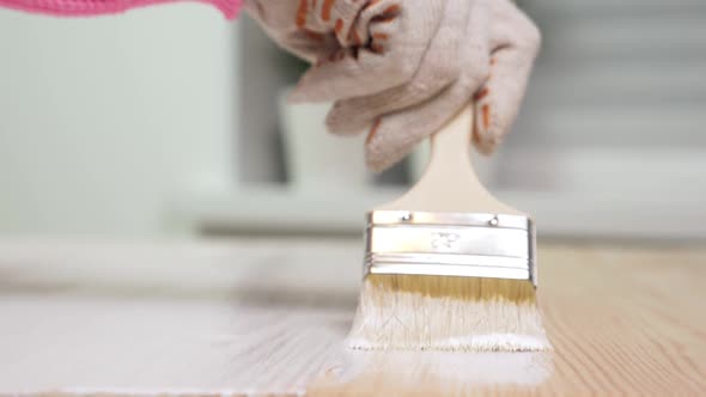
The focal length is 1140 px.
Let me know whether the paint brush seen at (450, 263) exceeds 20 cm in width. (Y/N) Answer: N
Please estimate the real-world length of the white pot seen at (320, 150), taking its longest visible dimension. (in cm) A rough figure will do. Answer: 12 cm
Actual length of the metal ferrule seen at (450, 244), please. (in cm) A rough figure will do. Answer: 8 cm
